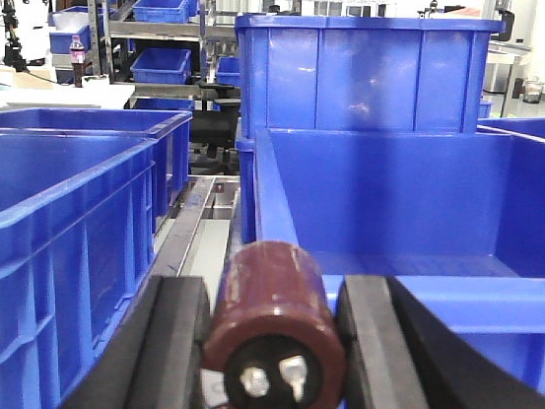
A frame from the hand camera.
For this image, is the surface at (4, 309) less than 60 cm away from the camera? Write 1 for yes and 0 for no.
1

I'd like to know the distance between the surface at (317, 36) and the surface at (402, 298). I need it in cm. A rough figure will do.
57 cm.

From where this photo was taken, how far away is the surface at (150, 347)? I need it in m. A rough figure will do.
0.09 m.

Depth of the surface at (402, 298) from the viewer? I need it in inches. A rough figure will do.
4 in.

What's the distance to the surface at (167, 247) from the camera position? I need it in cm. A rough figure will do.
66 cm.

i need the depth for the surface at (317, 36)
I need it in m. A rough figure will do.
0.62 m.

